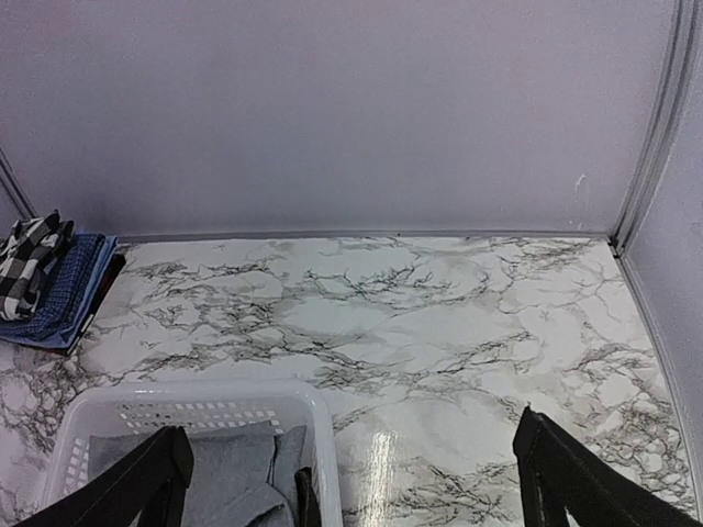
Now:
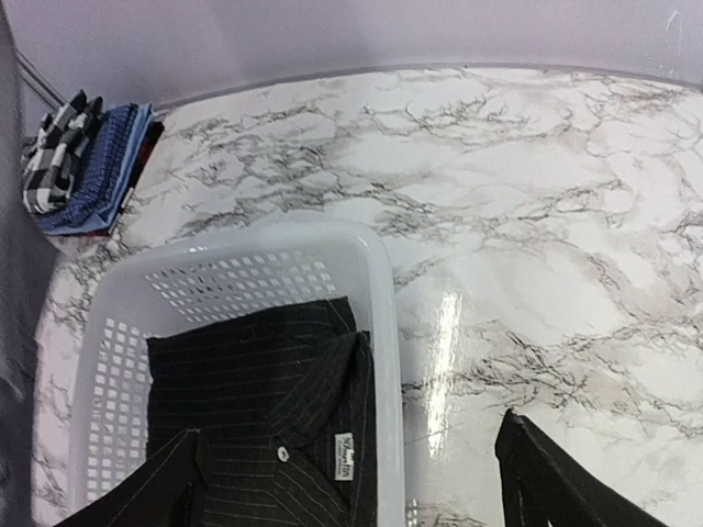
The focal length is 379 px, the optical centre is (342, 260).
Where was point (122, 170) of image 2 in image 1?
[85, 296]
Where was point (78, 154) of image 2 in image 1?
[46, 271]
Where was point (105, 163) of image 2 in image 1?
[71, 286]
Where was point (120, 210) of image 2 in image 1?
[79, 333]
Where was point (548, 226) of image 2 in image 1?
[463, 377]
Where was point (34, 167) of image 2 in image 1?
[3, 273]
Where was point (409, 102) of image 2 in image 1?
[347, 269]
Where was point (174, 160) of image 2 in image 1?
[133, 296]
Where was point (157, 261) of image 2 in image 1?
[129, 396]
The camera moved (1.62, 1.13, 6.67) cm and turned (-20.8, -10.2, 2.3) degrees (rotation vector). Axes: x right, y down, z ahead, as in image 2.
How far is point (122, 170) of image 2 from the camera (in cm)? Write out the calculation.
Match in image 1: (85, 296)
Lens distortion: too large to triangulate
Estimated depth ≈ 49.0 cm
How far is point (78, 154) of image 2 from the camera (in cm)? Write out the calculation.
Match in image 1: (46, 271)
Lens distortion: too large to triangulate
Estimated depth ≈ 45.4 cm
